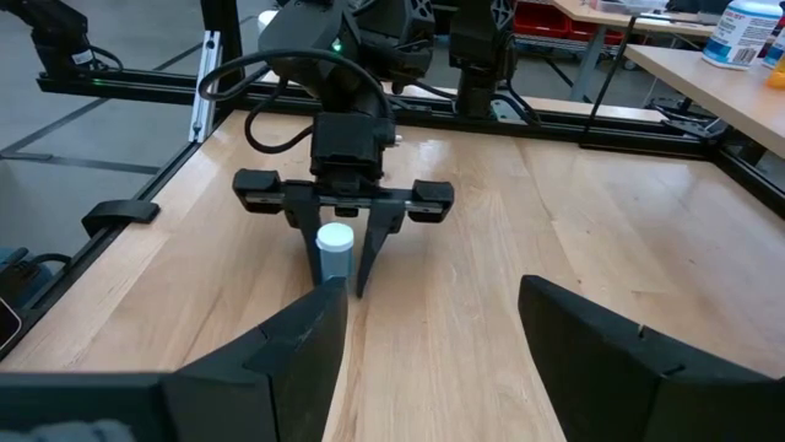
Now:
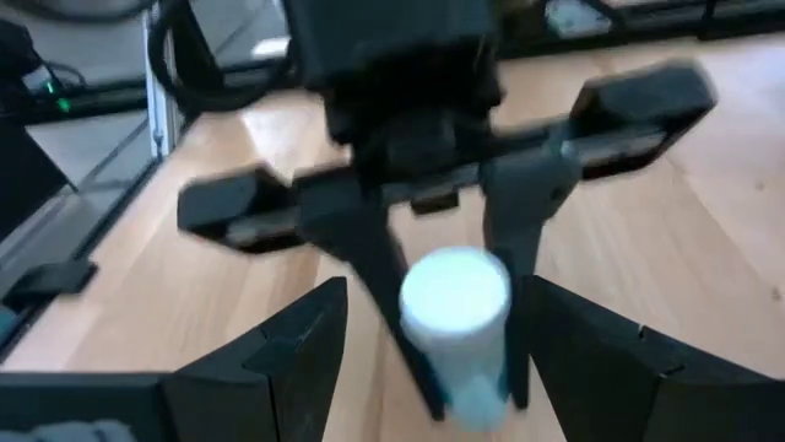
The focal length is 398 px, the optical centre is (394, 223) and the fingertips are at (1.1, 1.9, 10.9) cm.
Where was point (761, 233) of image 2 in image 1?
[582, 254]
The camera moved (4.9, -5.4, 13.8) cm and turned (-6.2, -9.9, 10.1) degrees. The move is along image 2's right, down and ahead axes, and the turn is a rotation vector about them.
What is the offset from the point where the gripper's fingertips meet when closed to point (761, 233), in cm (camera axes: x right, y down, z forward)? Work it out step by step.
Same point in image 1: (582, 254)
Lens distortion: small
With the camera's turn undone = (582, 254) rotated by (6.2, 9.9, -10.1) degrees = (674, 168)
Disparity in x = 674 - 761 = -87 px
Pixels from centre = 674 - 394 = 280 px
Depth = (focal length * move right - pixels from centre * move ahead) / disparity = (398 * 4.9 - 280 * 13.8) / (-87) = (1950.2 - 3864) / (-87) = -1913.8 / (-87) = 22.0 cm
Right of the camera: about 20.5 cm
Down from the camera: about 0.6 cm
From the fingertips = (right, down, depth) - fingertips = (20.5, 0.6, 22.0) - (1.1, 1.9, 10.9) = (19.4, -1.3, 11.1) cm
If I closed now, would that point be between the fingertips? no
